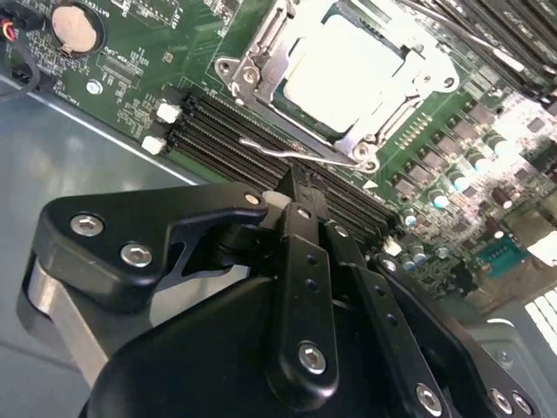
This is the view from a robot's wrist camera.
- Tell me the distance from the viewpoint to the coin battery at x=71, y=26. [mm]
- 156 millimeters.
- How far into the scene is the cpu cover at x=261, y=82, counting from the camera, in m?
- 0.166 meters.
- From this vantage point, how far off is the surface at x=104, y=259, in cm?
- 6.5 centimeters.
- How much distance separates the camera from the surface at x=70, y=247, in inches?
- 2.5 inches.
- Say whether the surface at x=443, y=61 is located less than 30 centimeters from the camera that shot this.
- Yep.
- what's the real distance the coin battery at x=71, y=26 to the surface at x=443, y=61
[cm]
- 17.2 centimeters.
